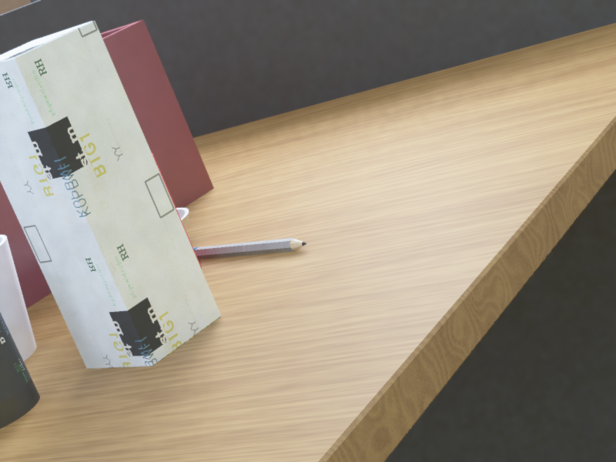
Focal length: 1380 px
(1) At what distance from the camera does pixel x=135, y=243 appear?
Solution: Roughly 861 mm
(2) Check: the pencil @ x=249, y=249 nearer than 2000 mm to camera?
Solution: Yes
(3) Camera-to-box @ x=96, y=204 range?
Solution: Roughly 842 mm
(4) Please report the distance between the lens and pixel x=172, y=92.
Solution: Roughly 1275 mm
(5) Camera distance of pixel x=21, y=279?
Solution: Roughly 1133 mm
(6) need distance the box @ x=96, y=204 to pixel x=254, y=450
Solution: Roughly 231 mm
